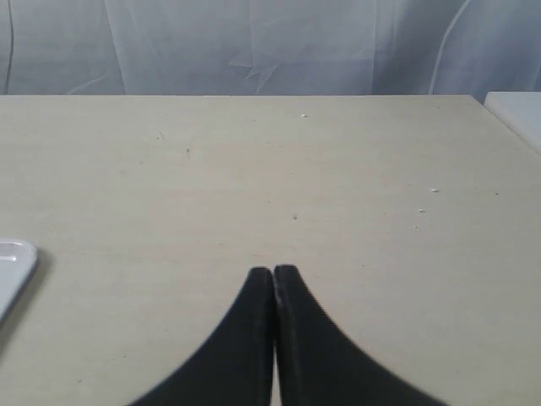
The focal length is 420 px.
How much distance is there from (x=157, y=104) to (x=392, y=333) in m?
0.490

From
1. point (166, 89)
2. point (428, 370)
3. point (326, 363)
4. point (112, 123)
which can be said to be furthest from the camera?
point (166, 89)

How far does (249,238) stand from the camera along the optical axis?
0.396 metres

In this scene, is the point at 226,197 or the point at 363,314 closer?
the point at 363,314

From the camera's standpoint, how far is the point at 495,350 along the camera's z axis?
30.3 centimetres

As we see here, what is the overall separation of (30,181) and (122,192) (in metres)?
0.109

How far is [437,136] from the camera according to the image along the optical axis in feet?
1.898

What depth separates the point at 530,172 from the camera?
0.502 m

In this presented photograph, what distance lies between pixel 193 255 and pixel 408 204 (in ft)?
0.763

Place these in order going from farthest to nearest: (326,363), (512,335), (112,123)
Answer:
(112,123) → (512,335) → (326,363)

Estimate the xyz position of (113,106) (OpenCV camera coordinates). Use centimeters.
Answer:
(-23.8, -12.1, 64.0)

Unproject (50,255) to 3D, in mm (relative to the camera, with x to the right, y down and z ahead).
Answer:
(-195, 62, 374)

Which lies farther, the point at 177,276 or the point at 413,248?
the point at 413,248

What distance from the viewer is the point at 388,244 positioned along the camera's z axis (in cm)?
39.4

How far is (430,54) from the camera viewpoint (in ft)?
2.566

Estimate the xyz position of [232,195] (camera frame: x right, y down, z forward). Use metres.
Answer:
(-0.041, 0.011, 0.452)

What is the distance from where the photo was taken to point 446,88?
0.821 metres

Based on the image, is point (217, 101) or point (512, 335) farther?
point (217, 101)

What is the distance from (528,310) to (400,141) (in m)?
0.282

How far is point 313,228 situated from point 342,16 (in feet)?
1.584

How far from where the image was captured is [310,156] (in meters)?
0.525

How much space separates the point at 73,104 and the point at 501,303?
24.06 inches

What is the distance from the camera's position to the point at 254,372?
6.8 centimetres
